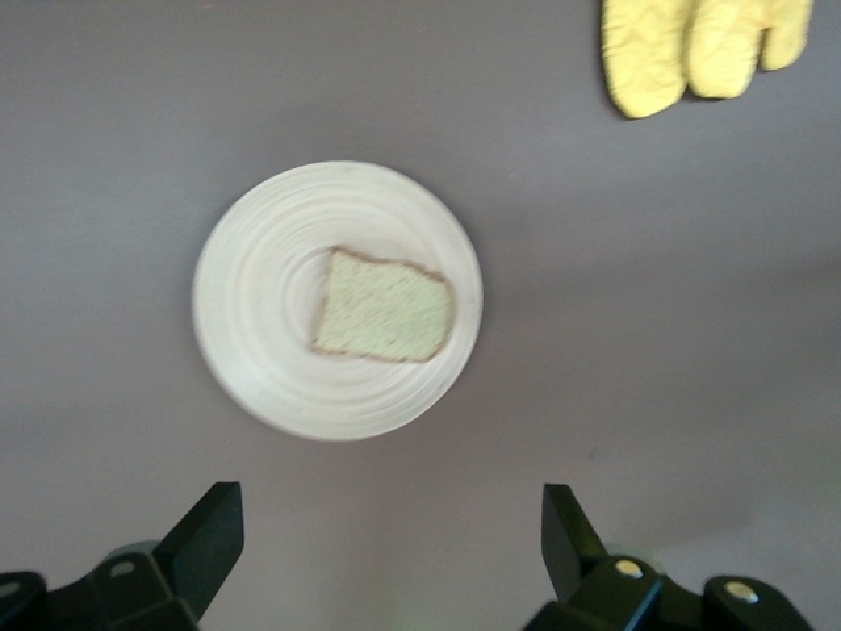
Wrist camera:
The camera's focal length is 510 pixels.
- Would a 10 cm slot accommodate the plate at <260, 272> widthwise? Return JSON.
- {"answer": false}
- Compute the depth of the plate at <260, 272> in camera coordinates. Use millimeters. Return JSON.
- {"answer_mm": 552}
